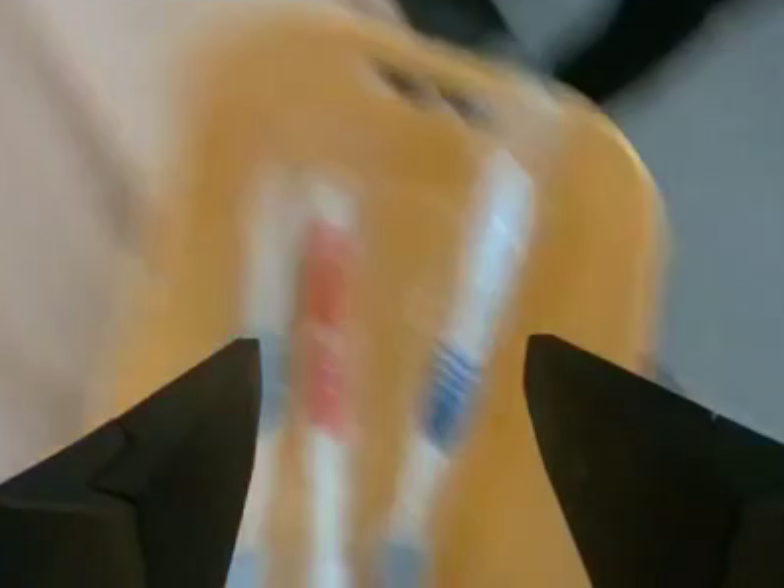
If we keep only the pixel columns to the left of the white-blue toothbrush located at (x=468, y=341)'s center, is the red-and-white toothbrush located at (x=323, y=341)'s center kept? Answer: yes
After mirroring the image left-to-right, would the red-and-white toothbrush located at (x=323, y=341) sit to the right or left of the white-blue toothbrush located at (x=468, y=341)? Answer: right
